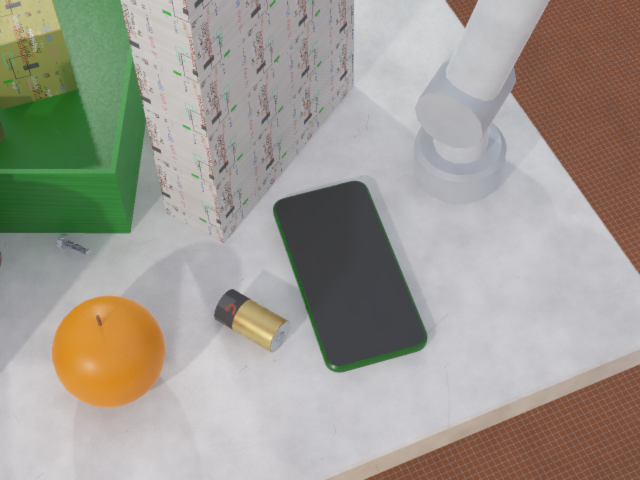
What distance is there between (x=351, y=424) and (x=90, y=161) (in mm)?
315

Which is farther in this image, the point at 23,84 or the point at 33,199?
the point at 23,84

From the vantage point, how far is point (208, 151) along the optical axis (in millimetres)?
860

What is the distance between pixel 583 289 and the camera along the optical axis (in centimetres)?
91.9

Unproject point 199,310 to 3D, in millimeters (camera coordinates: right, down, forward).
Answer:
(-90, 52, 917)

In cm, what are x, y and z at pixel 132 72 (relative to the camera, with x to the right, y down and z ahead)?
(-14.7, -13.1, 96.4)

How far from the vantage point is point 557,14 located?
2145 mm

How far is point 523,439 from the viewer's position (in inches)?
66.18

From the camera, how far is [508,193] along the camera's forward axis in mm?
972

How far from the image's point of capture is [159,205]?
974 mm

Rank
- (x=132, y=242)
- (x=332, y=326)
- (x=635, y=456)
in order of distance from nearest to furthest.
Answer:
(x=332, y=326) → (x=132, y=242) → (x=635, y=456)

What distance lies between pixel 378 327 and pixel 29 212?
0.281m

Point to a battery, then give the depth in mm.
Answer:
(252, 320), 882 mm

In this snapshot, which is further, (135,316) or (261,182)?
(261,182)

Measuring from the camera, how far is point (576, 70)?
81.44 inches

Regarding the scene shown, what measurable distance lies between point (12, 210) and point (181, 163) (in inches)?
5.67

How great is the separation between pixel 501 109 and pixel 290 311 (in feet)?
0.852

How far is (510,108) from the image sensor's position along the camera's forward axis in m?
1.023
